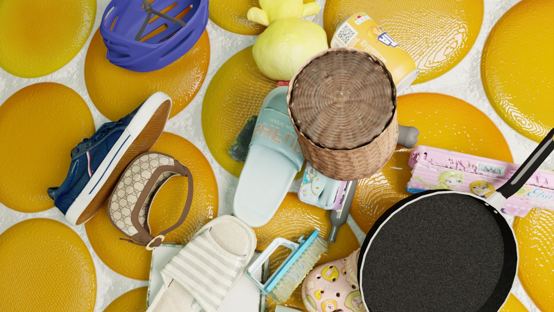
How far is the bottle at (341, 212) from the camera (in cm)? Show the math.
Edge pixels: (350, 180), (329, 242)
Actual size parallel to the image plane ≈ 10.8 cm
Size in pixels = √((350 - 329)² + (242 - 180)²) = 65 px
Focal length ≈ 400 px
Depth = focal length · actual size / size in pixels = 400 · 10.8 / 65 = 66.5 cm
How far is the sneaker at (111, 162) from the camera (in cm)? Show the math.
Edge pixels: (161, 91), (61, 211)
Actual size parallel to the image plane ≈ 28.6 cm
Size in pixels = √((161 - 61)² + (211 - 91)²) = 156 px
Depth = focal length · actual size / size in pixels = 400 · 28.6 / 156 = 73.3 cm
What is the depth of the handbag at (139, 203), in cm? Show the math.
Edge pixels: (171, 156), (122, 239)
Actual size parallel to the image plane ≈ 17.1 cm
Size in pixels = √((171 - 122)² + (239 - 156)²) = 96 px
Depth = focal length · actual size / size in pixels = 400 · 17.1 / 96 = 71.3 cm
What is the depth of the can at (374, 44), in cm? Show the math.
Edge pixels: (340, 24), (415, 79)
Actual size parallel to the image plane ≈ 15.4 cm
Size in pixels = √((415 - 340)² + (79 - 24)²) = 93 px
Depth = focal length · actual size / size in pixels = 400 · 15.4 / 93 = 66.2 cm
